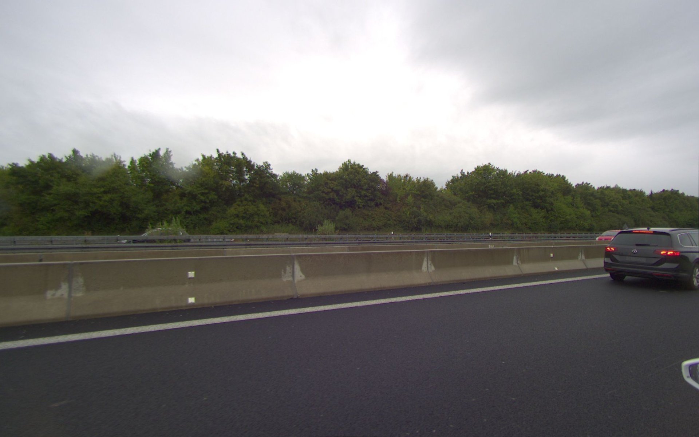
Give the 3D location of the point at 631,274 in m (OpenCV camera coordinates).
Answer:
(6.58, 1.22, 8.46)

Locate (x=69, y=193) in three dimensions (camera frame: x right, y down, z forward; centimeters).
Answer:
(-3801, -353, 4822)

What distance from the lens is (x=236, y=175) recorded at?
5122cm

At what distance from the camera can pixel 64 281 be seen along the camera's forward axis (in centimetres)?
528

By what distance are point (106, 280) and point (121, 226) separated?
158 feet

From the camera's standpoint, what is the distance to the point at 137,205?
149 feet

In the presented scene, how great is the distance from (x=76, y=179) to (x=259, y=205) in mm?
22267

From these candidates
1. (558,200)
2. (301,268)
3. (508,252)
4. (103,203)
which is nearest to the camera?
(301,268)

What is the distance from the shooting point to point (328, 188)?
58.4 meters

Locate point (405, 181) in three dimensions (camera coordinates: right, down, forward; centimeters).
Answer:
(1039, -749, 7067)

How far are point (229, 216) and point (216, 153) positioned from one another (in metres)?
9.63

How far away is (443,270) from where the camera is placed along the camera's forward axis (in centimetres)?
906

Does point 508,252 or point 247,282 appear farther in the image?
point 508,252

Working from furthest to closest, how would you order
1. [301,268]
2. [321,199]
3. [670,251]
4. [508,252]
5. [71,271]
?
[321,199] → [508,252] → [670,251] → [301,268] → [71,271]

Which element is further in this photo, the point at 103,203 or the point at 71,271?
the point at 103,203

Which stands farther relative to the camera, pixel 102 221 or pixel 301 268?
pixel 102 221

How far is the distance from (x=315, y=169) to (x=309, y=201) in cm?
666

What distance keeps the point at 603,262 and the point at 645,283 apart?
3.75 ft

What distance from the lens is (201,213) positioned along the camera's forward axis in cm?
4897

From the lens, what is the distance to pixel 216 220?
49140mm

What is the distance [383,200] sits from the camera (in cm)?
6156

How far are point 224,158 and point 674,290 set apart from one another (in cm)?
5268

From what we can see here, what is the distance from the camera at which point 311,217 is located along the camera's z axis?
173 ft
